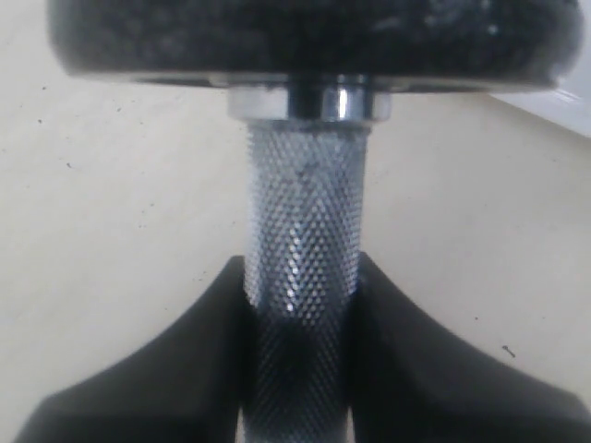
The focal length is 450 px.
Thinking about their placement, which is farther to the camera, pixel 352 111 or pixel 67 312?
pixel 67 312

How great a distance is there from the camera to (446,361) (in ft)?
0.23

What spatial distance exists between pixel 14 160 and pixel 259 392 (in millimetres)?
212

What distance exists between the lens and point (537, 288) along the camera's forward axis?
0.594 feet

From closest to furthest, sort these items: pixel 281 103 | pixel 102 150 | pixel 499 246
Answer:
pixel 281 103 → pixel 499 246 → pixel 102 150

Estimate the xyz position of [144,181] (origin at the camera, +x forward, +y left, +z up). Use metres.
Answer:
(0.224, 0.073, 0.010)

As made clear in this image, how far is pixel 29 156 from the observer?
0.793 feet

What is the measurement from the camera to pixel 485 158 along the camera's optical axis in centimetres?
19.9

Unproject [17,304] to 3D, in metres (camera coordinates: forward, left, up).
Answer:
(0.219, 0.132, -0.049)

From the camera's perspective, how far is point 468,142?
203 mm

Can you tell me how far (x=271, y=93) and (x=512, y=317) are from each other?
5.86 inches

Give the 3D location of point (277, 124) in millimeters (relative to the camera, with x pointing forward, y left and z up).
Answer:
(82, 3, 14)

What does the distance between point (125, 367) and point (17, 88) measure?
24.3cm

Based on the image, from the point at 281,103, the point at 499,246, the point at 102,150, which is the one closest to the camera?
the point at 281,103

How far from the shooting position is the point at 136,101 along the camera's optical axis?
23.8 centimetres

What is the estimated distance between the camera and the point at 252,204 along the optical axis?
9.3 cm

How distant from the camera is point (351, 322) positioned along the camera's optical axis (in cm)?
9.6

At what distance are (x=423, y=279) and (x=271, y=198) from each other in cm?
12.2

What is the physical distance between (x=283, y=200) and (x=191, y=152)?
148mm

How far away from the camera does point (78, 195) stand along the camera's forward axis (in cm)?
22.9

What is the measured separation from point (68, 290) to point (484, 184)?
0.20m

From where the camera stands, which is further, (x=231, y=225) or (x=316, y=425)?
(x=231, y=225)

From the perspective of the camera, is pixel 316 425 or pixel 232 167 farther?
pixel 232 167
